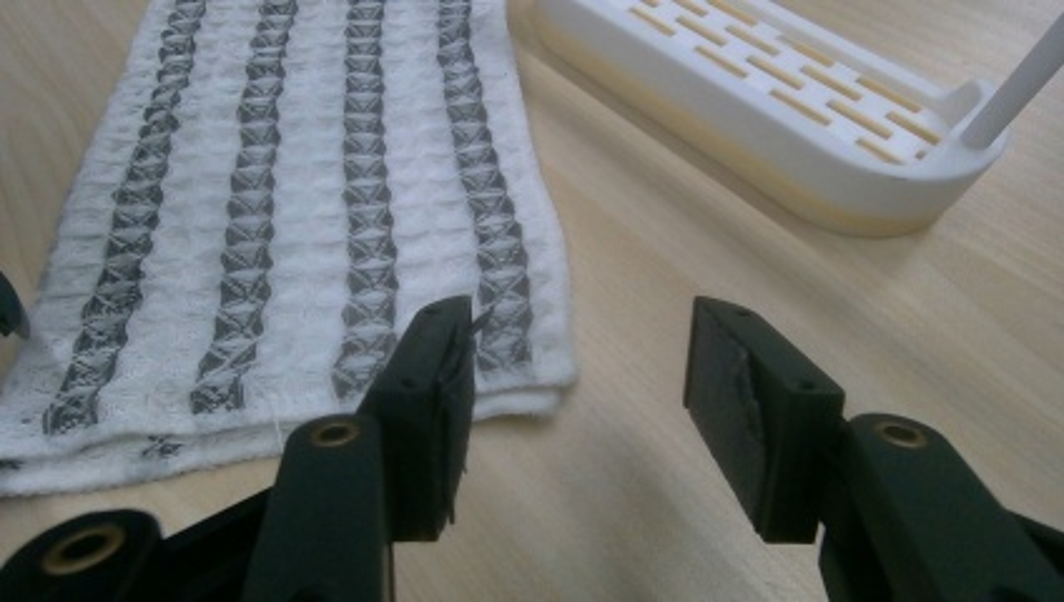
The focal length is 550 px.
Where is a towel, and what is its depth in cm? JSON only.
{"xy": [312, 189], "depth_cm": 17.0}
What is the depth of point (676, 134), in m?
0.184
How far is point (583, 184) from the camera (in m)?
0.173
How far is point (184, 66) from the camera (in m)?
0.199
